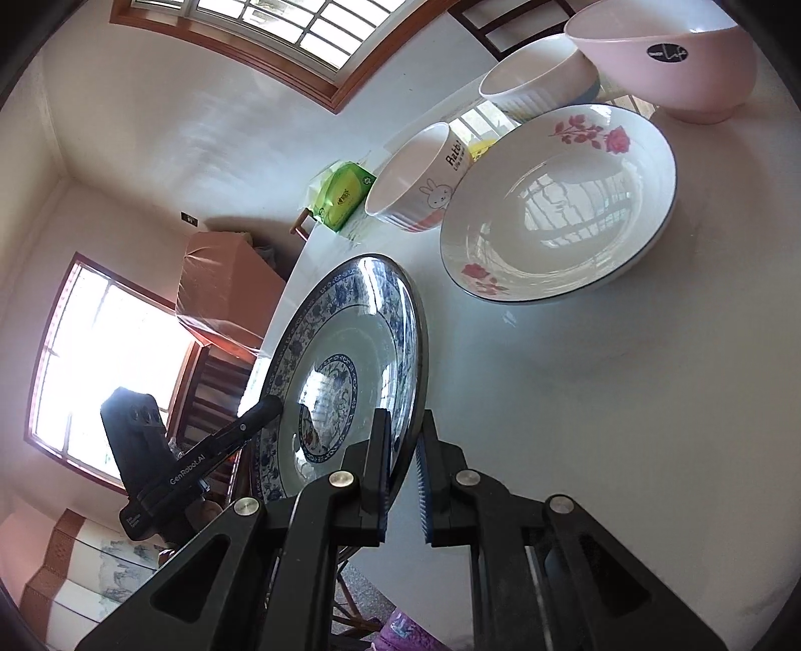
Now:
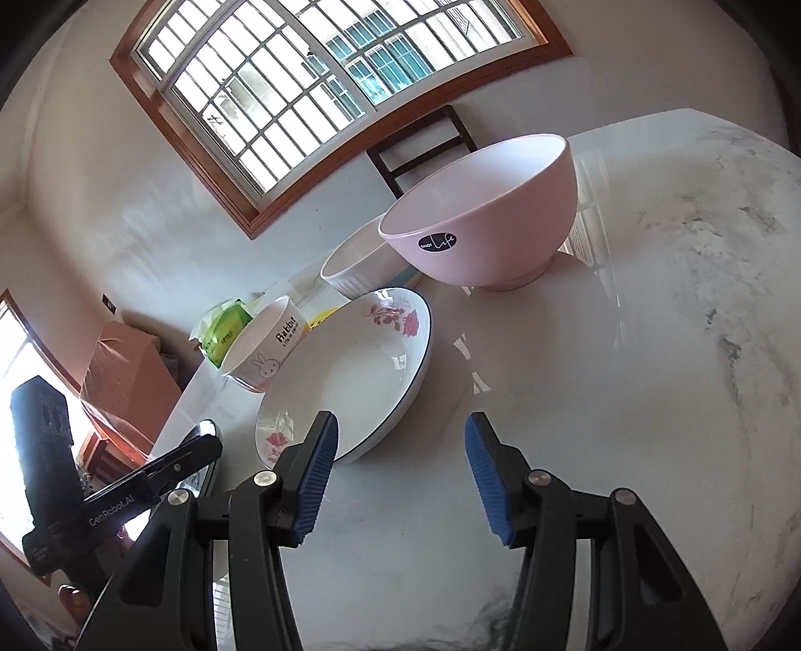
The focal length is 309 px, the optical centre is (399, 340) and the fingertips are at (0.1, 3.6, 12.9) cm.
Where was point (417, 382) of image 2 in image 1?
[675, 201]
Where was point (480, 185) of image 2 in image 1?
out of view
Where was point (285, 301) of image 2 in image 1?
[441, 126]
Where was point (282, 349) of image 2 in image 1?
[454, 173]
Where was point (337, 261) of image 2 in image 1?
[493, 86]
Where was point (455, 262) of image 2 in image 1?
[674, 80]
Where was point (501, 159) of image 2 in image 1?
out of view
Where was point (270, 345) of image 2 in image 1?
[440, 169]
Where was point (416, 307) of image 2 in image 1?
[622, 122]
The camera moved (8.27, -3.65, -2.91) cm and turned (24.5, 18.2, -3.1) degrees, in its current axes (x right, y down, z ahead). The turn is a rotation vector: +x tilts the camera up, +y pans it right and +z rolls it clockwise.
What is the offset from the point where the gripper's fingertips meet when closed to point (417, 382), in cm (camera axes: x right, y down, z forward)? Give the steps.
Same point in image 1: (675, 201)
Lens distortion: too large to triangulate
Depth by eye ≈ 16.4 cm
Right of the camera = (x - centre x) * depth / focal length = (417 - 399) * 16.4 / 309 = 1.0 cm
Down from the camera = (y - centre y) * depth / focal length = (382 - 340) * 16.4 / 309 = 2.2 cm
Offset = (right, down, depth) - fingertips = (1.0, 2.2, 16.4) - (0.1, 3.6, 12.9) = (0.9, -1.4, 3.5) cm
Between the fingers? no
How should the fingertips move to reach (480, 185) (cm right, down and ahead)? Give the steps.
Same point in image 1: out of view, so can't triangulate
Depth by eye ≈ 23.7 cm
Right of the camera ≈ 7.0 cm
Down from the camera ≈ -13.4 cm
Offset = (right, down, depth) - fingertips = (7.0, -13.4, 23.7) - (0.1, 3.6, 12.9) = (6.9, -17.0, 10.8) cm
Between the fingers? no
